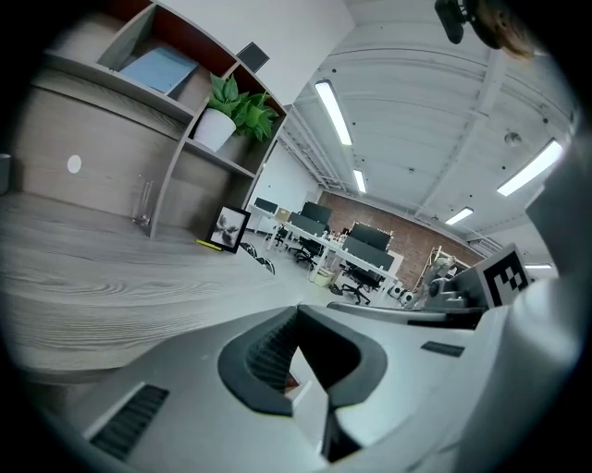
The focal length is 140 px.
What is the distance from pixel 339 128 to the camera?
176.2 centimetres

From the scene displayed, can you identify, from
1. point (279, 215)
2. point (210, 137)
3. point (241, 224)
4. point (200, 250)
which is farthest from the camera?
point (279, 215)

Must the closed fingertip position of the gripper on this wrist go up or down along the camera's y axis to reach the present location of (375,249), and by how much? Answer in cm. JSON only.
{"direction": "down", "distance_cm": 19.8}

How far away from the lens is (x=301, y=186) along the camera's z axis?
4.649 meters

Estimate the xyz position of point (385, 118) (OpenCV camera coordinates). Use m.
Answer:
(1.378, -1.742, 1.530)

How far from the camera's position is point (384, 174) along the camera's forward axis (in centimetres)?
297.0

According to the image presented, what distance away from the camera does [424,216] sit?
11.503ft

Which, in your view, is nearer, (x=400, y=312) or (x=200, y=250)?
(x=400, y=312)

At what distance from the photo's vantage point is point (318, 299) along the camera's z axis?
1.855 metres

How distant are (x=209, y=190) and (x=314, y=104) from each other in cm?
259.8

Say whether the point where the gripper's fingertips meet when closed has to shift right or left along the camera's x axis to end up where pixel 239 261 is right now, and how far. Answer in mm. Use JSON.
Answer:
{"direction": "left", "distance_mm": 182}

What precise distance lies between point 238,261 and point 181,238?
19.2 cm

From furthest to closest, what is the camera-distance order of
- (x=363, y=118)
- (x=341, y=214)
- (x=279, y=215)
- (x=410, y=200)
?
1. (x=341, y=214)
2. (x=410, y=200)
3. (x=279, y=215)
4. (x=363, y=118)

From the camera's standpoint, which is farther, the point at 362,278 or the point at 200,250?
the point at 362,278

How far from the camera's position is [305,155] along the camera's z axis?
3.833 m

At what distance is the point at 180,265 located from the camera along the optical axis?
255mm

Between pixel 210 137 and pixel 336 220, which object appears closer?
pixel 210 137

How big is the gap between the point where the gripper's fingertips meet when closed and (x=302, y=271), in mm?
2706

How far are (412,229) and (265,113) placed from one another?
5.204 m

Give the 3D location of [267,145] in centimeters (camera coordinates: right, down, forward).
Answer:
(-9.4, -31.2, 44.3)

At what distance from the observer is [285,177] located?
4.077 meters

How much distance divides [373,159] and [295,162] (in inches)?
91.08

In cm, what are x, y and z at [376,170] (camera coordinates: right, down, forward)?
(203.5, -157.0, 301.4)

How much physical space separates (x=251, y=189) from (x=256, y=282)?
305 millimetres

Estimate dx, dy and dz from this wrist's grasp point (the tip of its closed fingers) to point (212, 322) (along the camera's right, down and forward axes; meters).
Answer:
(-0.134, 0.085, 0.064)

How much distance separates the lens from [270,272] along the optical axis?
0.441m

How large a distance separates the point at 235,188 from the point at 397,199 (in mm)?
4835
